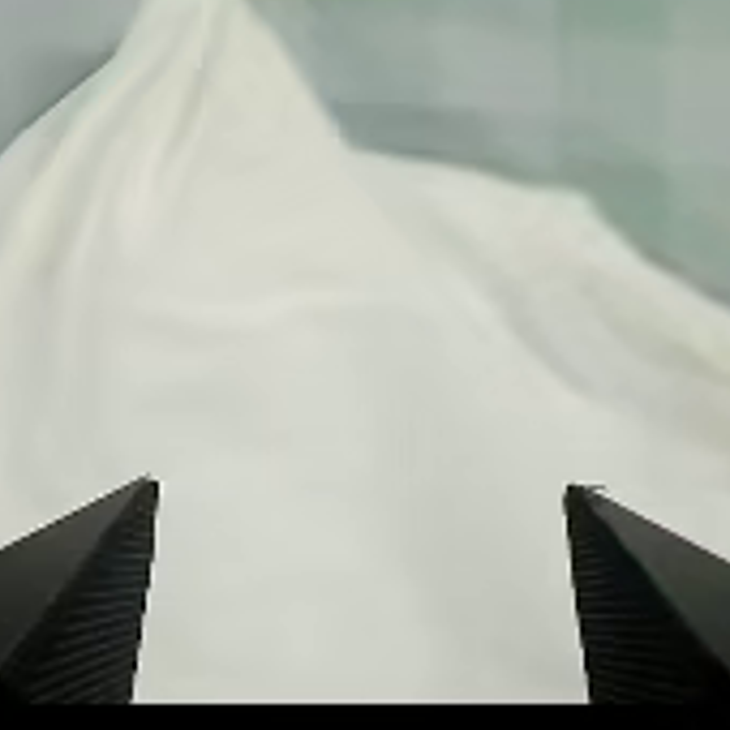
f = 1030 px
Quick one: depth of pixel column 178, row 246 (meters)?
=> ~0.285 metres
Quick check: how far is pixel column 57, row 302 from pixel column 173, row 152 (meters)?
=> ~0.051 metres
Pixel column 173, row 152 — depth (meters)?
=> ~0.278 metres
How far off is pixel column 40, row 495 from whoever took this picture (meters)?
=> ~0.285 metres
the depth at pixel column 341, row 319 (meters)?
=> ~0.303 metres
